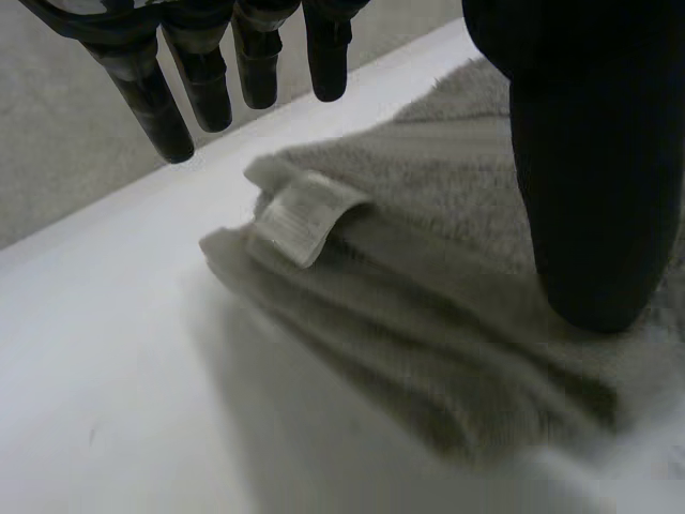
The actual distance between the spot at pixel <24, 224> and the spot at pixel <44, 84> is close to 18.3 centimeters.
The image puts the spot at pixel <37, 167> at a depth of 54.5 centimeters.
The range from the camera to the spot at pixel <5, 214> is 53.9 centimeters.
